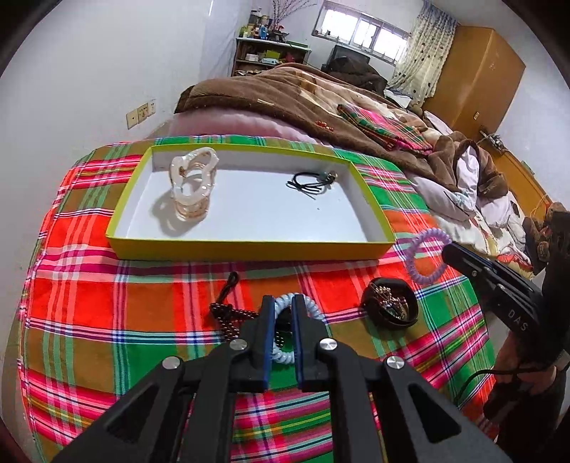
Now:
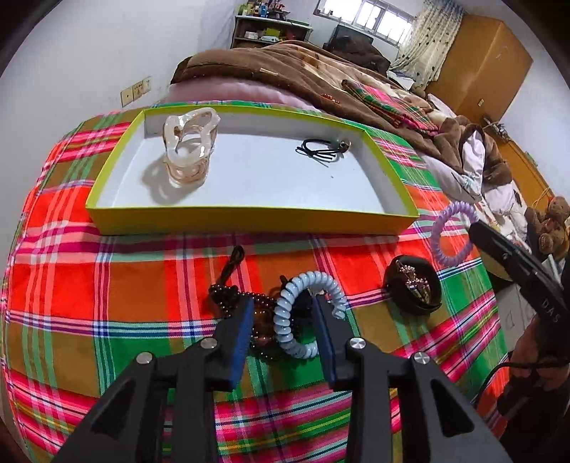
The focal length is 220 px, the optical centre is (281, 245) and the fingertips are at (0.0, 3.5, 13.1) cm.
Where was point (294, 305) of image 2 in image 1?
[277, 320]
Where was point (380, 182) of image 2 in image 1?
[363, 210]
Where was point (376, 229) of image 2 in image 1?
[355, 256]
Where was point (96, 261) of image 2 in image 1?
[114, 281]
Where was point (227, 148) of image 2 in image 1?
[226, 183]
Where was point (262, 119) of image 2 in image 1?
[256, 156]
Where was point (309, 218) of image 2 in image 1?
[294, 249]
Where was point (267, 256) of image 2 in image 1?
[257, 281]
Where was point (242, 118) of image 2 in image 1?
[238, 155]
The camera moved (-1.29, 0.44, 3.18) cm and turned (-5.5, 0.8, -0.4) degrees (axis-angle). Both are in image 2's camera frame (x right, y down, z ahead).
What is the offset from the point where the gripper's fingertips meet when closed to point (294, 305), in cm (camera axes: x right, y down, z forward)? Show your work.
Same point in image 1: (277, 320)
Lens distortion: small
Corrected for the turn = (277, 320) rotated by (5.5, -0.8, 0.4) degrees = (274, 297)
Shift in x = 274 − 294 = -20 px
Pixels from centre = 274 − 281 = -7 px
Depth = (focal length × move right − pixels from centre × move ahead) / shift = (220 × (-1.29) − (-7) × 3.18) / (-20) = (-283.8 − (-22.26)) / (-20) = -261.54 / (-20) = 13.1 cm
Right of the camera = (x − centre x) × depth / focal length = (294 − 281) × 13.1 / 220 = 0.8 cm
Down from the camera = (y − centre y) × depth / focal length = (305 − 245) × 13.1 / 220 = 3.6 cm
From the fingertips = (right, down, depth) − fingertips = (0.8, 3.6, 13.1) − (0.0, 3.5, 13.1) = (0.8, 0.1, 0.0) cm
Between the fingers? yes
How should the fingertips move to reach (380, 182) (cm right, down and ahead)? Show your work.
Same point in image 1: (363, 210)
Lens distortion: too large to triangulate
Depth ≈ 22.7 cm
Right of the camera ≈ 11.4 cm
Down from the camera ≈ -7.3 cm
From the fingertips = (right, down, depth) − fingertips = (11.4, -7.3, 22.7) − (0.0, 3.5, 13.1) = (11.4, -10.8, 9.6) cm
Between the fingers? no
